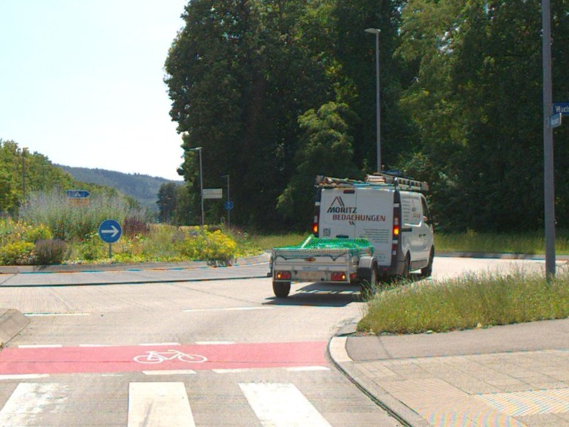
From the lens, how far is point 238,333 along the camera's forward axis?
12849 mm

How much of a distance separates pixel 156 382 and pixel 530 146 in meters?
42.1

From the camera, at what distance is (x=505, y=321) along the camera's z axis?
44.7 ft

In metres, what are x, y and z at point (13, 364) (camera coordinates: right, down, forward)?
(-2.77, 1.47, 9.90)

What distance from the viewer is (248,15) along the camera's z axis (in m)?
73.1

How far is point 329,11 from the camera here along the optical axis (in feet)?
240

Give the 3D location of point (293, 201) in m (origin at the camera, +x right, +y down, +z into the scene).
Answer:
(0.56, -0.77, 63.88)

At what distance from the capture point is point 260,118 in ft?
244

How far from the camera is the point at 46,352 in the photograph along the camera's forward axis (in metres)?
10.8

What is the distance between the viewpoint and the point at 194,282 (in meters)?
20.5

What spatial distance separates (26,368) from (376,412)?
3.81 metres

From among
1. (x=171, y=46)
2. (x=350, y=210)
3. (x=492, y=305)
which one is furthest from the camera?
(x=171, y=46)

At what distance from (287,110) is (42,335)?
60007 mm

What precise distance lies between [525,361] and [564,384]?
4.60 ft

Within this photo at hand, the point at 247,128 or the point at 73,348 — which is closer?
the point at 73,348

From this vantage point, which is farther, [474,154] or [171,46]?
[171,46]

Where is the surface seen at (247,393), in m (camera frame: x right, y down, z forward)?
(-0.32, 1.49, 8.58)

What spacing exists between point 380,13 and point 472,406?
66190 millimetres

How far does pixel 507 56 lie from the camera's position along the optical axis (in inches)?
2086

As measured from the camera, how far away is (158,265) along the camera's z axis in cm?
2413

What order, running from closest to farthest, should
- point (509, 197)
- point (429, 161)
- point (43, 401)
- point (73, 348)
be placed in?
point (43, 401), point (73, 348), point (509, 197), point (429, 161)

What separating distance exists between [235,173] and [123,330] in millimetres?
62451
